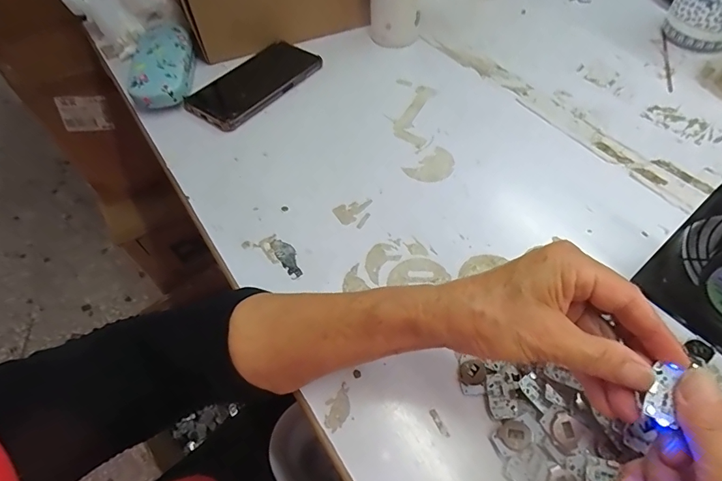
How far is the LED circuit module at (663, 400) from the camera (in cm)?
20.8
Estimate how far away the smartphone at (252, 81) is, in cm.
50.4
